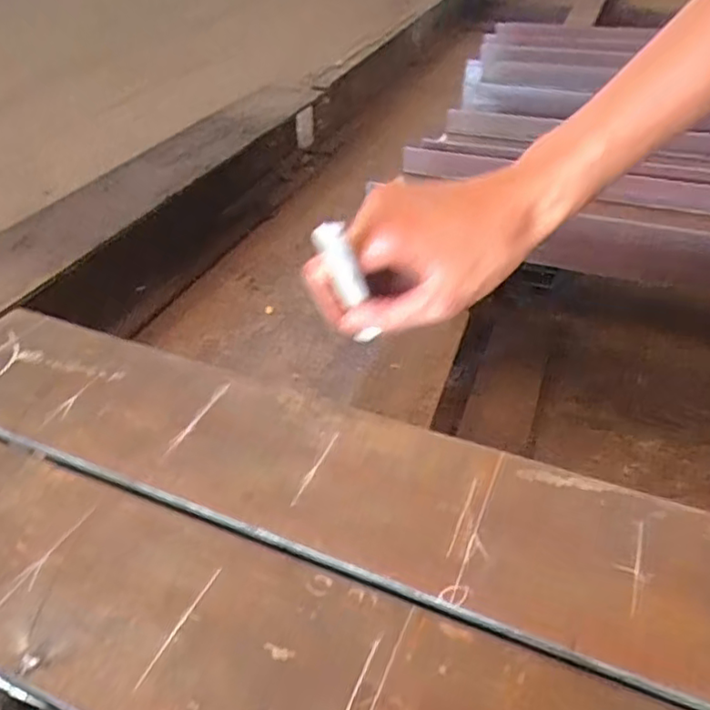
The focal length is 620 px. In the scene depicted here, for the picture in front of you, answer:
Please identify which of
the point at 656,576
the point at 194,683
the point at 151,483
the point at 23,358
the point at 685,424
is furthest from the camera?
the point at 685,424

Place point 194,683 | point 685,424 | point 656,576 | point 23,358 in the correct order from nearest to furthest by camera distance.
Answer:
point 194,683 → point 656,576 → point 23,358 → point 685,424

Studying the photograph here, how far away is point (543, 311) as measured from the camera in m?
2.072

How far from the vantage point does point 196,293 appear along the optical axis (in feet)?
7.827

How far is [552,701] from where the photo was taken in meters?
0.455

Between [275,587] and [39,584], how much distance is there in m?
0.198

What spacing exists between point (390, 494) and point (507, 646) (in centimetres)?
16.4

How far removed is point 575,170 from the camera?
31.6 cm

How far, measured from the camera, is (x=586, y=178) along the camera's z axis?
1.044 ft

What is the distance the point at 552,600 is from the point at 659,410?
1.780 metres

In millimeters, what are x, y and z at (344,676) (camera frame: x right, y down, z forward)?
(-8, 245, 473)

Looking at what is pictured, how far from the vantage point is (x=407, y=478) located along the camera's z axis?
60.4 cm

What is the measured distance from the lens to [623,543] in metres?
0.545

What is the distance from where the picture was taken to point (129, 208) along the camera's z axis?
2087mm

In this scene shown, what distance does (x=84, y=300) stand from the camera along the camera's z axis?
212.3 centimetres

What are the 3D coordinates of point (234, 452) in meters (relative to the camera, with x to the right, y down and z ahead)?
(-0.121, 0.098, 0.623)

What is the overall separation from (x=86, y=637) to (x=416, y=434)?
0.346m

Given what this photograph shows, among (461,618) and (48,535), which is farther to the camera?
(48,535)

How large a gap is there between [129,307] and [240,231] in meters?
0.528

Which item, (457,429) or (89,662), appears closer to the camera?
(89,662)

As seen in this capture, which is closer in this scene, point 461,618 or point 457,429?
point 461,618

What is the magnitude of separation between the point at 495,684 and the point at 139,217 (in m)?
1.987

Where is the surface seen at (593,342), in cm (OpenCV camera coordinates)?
(85.2, -4.4, 221.3)
